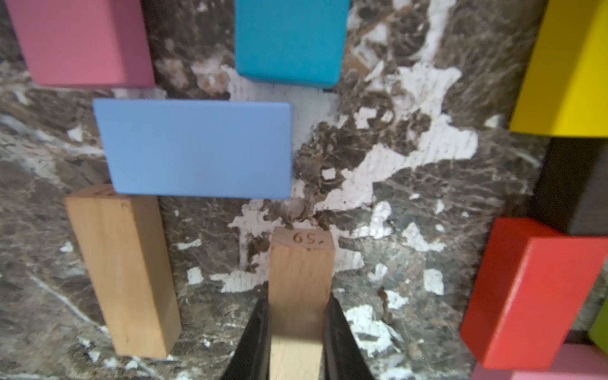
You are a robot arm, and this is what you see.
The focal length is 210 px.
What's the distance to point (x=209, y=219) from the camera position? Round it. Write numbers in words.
Nine centimetres.

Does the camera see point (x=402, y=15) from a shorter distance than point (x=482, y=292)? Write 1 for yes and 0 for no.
1

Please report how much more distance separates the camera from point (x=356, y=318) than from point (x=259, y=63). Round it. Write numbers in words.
Five centimetres.

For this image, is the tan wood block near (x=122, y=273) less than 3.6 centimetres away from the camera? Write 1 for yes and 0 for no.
0

